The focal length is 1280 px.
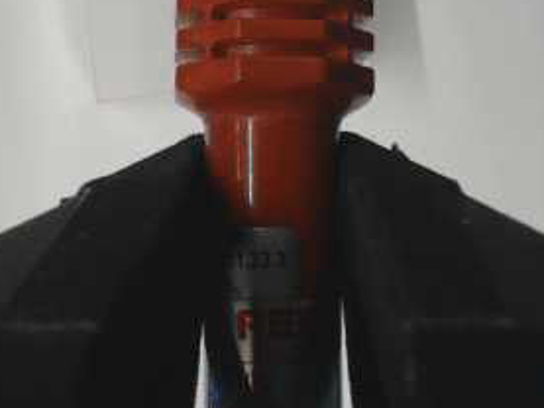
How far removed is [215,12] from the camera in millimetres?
149

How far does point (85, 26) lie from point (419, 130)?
0.073 m

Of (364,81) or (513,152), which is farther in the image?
(513,152)

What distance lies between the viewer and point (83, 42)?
26.4cm

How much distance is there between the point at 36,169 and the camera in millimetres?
264

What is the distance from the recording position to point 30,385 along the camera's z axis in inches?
3.01

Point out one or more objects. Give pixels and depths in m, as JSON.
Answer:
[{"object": "soldering iron", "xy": [275, 18], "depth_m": 0.146}]

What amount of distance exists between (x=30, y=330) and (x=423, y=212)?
0.138ft

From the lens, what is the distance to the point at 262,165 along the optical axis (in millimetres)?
147

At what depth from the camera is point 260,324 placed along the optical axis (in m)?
0.145

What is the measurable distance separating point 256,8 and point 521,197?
0.453ft

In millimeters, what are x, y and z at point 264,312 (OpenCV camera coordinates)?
(-1, 12, 145)

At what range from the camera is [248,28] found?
144 millimetres

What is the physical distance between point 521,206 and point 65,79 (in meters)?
0.100

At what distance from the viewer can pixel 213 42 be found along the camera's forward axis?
0.482 feet

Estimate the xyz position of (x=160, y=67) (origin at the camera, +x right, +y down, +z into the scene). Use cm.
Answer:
(-2.2, -2.7, 25.5)
